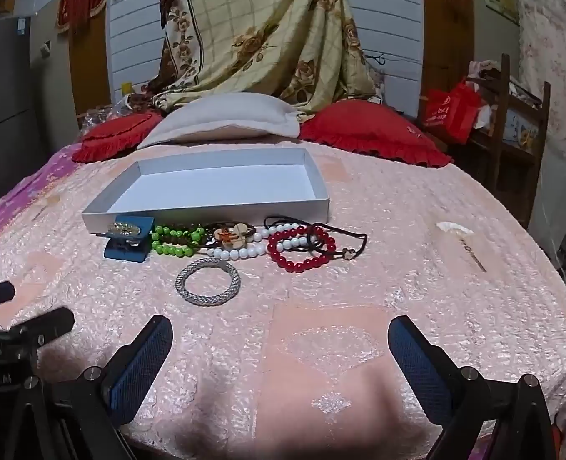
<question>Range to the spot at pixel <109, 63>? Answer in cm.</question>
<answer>94.9 cm</answer>
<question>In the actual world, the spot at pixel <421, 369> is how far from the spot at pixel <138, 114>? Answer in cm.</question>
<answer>82.4 cm</answer>
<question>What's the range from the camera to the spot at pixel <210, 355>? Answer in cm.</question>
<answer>15.4 cm</answer>
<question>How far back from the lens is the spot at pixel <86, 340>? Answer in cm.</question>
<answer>14.8 cm</answer>
